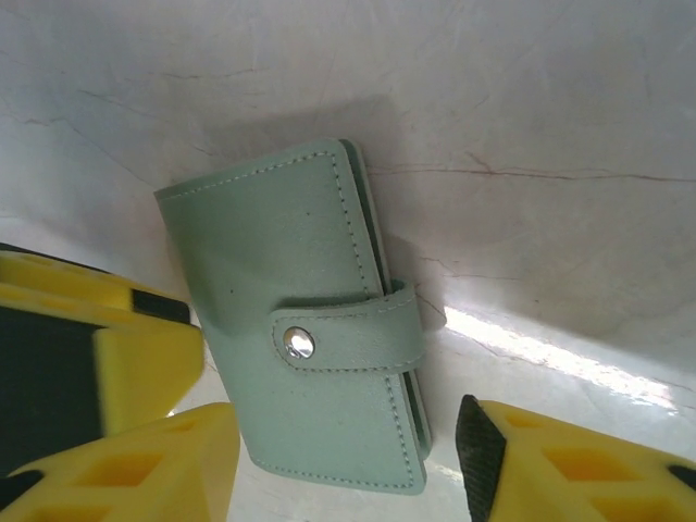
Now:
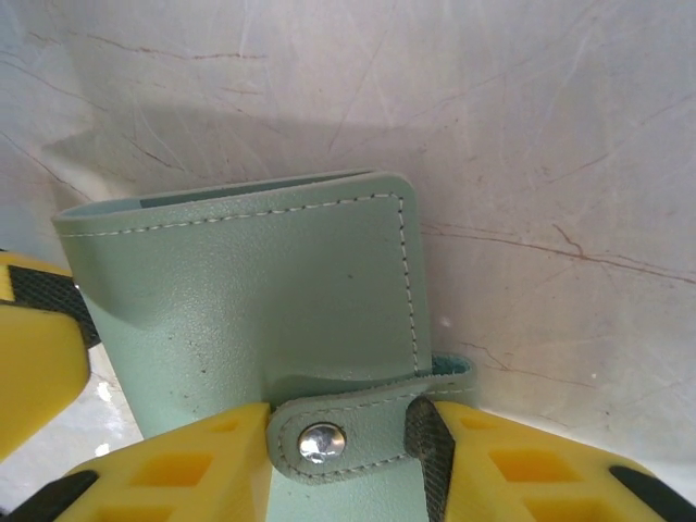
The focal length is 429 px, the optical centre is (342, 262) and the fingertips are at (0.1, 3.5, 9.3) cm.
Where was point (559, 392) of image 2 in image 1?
[498, 288]
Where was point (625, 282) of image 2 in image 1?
[523, 186]
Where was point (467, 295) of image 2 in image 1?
[418, 216]
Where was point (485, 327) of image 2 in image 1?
[435, 242]
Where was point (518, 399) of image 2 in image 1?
[470, 300]
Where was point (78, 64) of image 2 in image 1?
[153, 94]
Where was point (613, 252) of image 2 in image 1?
[510, 165]
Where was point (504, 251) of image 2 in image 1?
[437, 178]
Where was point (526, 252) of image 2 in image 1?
[452, 176]
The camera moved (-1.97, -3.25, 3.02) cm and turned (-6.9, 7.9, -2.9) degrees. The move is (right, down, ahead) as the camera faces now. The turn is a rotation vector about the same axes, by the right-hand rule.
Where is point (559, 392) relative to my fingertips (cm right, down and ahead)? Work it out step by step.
Match in image 1: (498, 288)
Lens distortion: small
Without the rotation = (498, 288) rotated by (6.9, -7.9, 2.9) degrees = (434, 242)
Shift in y = 242 − 392 = -150 px
Pixels from centre = 242 − 262 = -20 px
Depth = (focal length × move down − pixels from centre × move ahead) / shift = (429 × (-3.25) − (-20) × 3.02) / (-150) = (-1394.25 − (-60.4)) / (-150) = -1333.85 / (-150) = 8.9 cm
Right of the camera = (x − centre x) × depth / focal length = (559 − 342) × 8.9 / 429 = 4.5 cm
Down from the camera = (y − centre y) × depth / focal length = (392 − 262) × 8.9 / 429 = 2.7 cm
Offset = (right, down, depth) − fingertips = (4.5, 2.7, 8.9) − (0.1, 3.5, 9.3) = (4.4, -0.8, -0.4) cm
Between the fingers? maybe
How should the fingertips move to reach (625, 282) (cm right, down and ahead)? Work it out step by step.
Match in image 1: (523, 186)
Lens distortion: small
Without the rotation = (523, 186) rotated by (6.9, -7.9, 2.9) degrees = (465, 144)
Shift in x = 465 − 625 = -160 px
Pixels from centre = 465 − 342 = 123 px
Depth = (focal length × move right − pixels from centre × move ahead) / shift = (429 × (-1.97) − 123 × 3.02) / (-160) = (-845.13 − 371.46) / (-160) = -1216.59 / (-160) = 7.6 cm
Right of the camera = (x − centre x) × depth / focal length = (625 − 342) × 7.6 / 429 = 5.0 cm
Down from the camera = (y − centre y) × depth / focal length = (282 − 262) × 7.6 / 429 = 0.4 cm
Offset = (right, down, depth) − fingertips = (5.0, 0.4, 7.6) − (0.1, 3.5, 9.3) = (4.9, -3.1, -1.7) cm
Between the fingers? no
